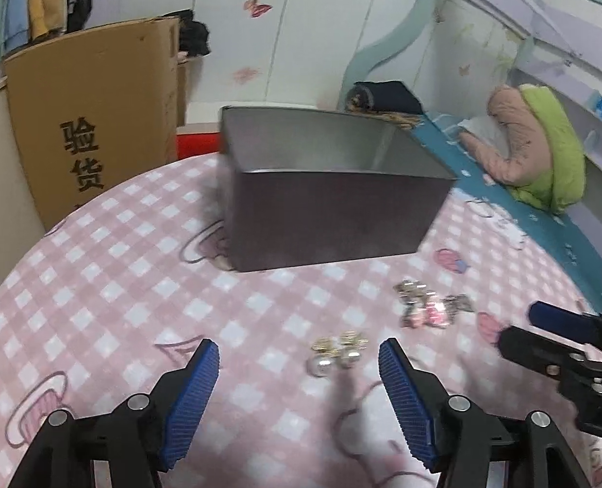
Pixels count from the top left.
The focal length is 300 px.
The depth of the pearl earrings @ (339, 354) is 15 cm.
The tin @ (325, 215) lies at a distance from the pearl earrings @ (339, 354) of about 7 cm.
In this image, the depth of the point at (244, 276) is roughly 17 cm.
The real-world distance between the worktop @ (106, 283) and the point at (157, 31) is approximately 64 cm.
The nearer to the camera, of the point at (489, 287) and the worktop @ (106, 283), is the worktop @ (106, 283).
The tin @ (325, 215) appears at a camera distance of 16 cm.
